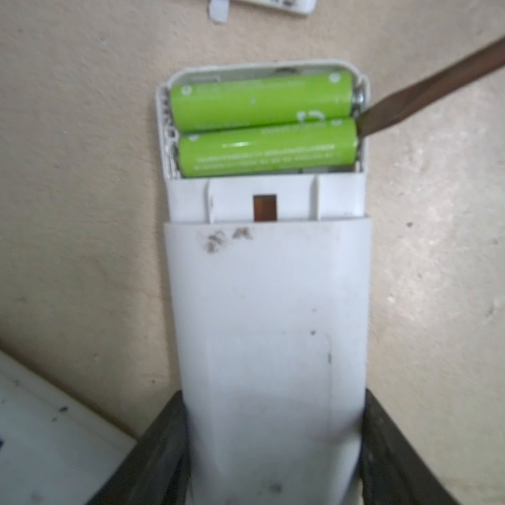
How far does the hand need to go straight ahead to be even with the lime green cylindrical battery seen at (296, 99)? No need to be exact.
1 centimeter.
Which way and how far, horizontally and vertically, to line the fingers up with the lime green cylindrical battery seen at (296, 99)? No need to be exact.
Right by 1 centimeter, up by 9 centimeters.
